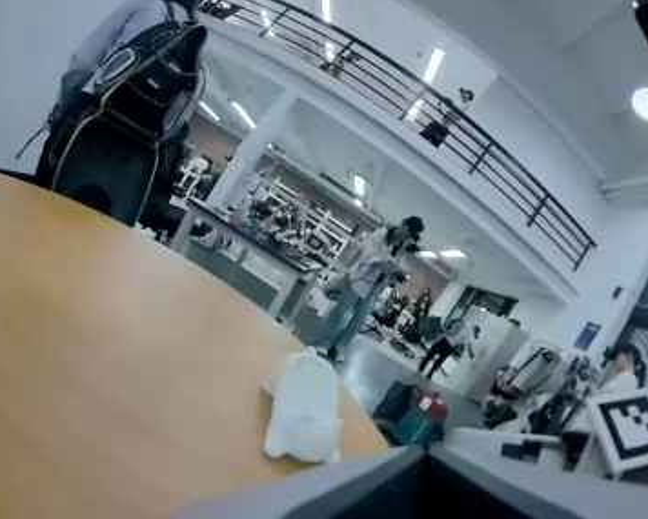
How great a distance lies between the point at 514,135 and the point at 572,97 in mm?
1234

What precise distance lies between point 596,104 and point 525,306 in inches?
151.47

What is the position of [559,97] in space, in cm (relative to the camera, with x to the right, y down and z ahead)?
(352.9, -292.6, 323.1)

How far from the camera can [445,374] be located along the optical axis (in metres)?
4.318

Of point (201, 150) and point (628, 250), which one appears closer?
point (628, 250)

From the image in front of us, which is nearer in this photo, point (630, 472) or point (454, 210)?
point (630, 472)

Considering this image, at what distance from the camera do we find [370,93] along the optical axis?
157.48 inches

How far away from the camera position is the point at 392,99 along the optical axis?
394.6cm

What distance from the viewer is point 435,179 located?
3532 millimetres

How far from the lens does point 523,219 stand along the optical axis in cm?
361.4

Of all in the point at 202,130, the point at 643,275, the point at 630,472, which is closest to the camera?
the point at 630,472

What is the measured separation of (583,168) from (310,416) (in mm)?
5867

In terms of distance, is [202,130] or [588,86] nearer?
[588,86]

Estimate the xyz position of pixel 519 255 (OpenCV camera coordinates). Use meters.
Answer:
(2.881, -0.164, 3.452)

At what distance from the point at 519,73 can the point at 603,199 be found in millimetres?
2762

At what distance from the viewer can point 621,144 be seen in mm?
2877

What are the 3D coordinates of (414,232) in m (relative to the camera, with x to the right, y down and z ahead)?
(0.853, -0.285, 2.586)

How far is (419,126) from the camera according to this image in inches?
155.30

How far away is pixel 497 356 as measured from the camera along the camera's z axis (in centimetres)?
366.4

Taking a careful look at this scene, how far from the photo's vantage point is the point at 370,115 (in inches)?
136.81

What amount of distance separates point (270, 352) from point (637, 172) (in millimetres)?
6253

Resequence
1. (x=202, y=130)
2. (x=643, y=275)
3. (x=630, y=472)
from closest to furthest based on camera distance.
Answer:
1. (x=630, y=472)
2. (x=643, y=275)
3. (x=202, y=130)

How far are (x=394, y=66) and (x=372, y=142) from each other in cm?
139.2
